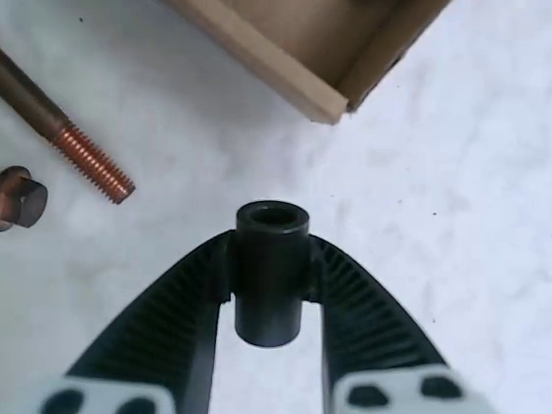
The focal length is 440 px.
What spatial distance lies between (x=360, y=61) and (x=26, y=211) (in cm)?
11.2

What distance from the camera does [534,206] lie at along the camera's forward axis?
15.5cm

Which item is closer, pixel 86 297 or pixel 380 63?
pixel 380 63

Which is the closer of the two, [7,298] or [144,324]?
[144,324]

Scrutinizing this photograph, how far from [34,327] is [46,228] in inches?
1.37

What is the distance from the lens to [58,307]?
0.15 metres

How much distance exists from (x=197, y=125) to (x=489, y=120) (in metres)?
0.10

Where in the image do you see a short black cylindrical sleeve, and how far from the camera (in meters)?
(271, 291), 0.113 meters

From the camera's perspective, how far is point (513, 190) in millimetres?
154

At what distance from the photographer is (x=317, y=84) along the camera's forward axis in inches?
3.94

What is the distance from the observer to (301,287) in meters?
0.12

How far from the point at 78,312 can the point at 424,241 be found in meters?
0.12

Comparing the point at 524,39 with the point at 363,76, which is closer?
the point at 363,76

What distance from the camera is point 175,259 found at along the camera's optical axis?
0.502ft

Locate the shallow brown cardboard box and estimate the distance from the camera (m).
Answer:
[322,99], 0.100 m

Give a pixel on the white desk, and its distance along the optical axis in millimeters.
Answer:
(480,187), 153 millimeters

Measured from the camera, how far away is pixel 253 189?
15.0 cm

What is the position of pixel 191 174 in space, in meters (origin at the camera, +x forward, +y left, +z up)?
(0.149, 0.028, 0.011)

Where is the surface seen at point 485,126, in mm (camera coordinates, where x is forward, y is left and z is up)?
(150, -72, 27)

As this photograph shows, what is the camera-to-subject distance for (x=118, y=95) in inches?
5.67
